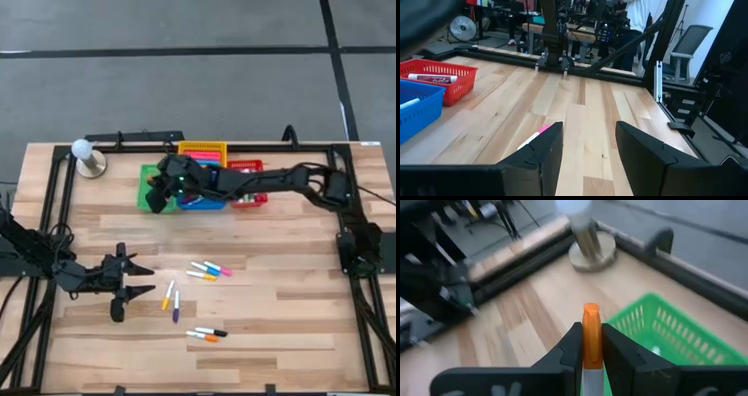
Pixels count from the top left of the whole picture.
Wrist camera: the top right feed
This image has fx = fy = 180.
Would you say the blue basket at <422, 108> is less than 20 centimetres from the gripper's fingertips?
No
